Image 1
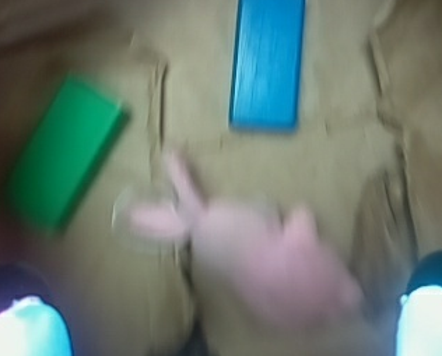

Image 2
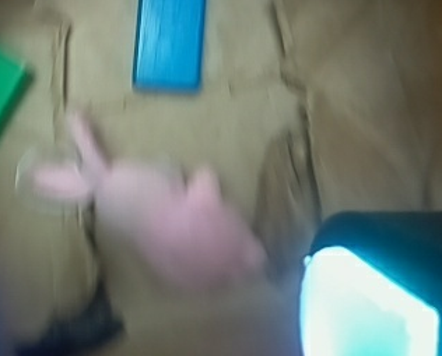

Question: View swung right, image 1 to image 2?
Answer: yes

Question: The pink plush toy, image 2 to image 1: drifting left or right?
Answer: right

